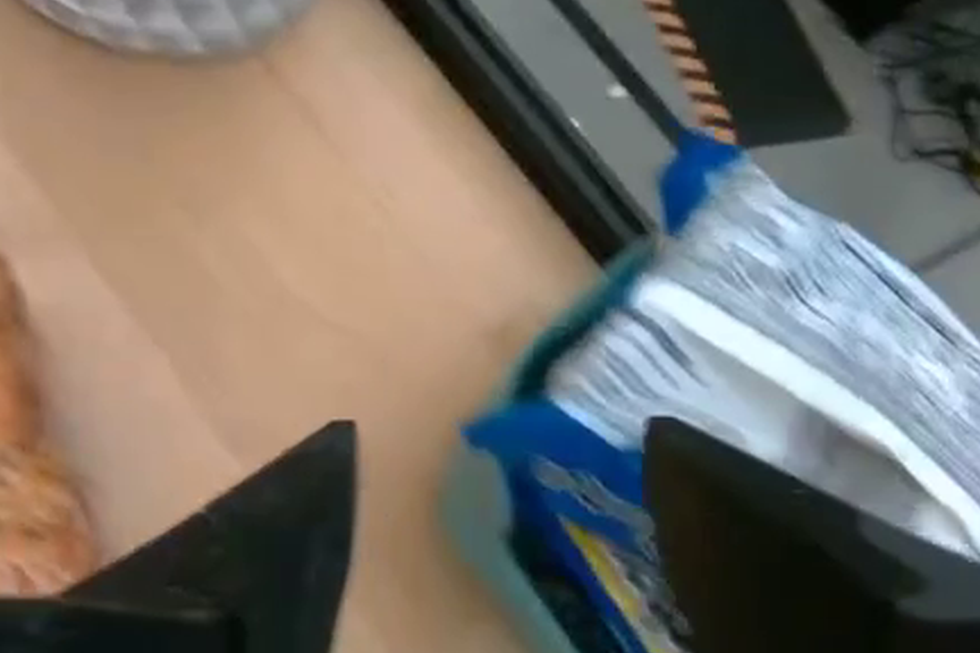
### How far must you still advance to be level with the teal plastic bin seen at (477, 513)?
8.0 cm.

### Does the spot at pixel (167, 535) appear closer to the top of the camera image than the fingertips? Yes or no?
No.

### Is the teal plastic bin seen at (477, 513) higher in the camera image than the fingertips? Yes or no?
No.

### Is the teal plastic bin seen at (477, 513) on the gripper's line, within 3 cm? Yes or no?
No.

